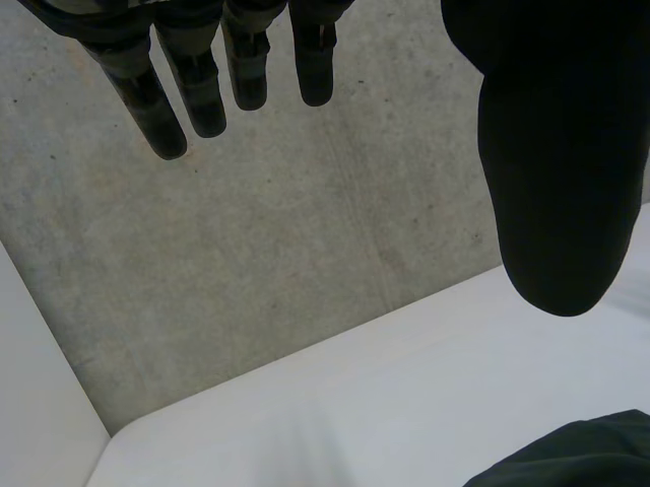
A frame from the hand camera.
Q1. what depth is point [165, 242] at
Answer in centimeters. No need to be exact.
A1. 68 centimeters

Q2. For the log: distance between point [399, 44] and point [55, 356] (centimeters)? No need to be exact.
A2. 79 centimeters

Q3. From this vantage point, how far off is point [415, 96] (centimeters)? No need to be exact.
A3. 73 centimeters

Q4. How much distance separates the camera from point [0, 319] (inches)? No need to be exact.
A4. 22 inches

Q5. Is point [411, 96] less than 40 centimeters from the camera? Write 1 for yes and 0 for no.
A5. 0

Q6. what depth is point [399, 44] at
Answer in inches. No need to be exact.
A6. 28 inches

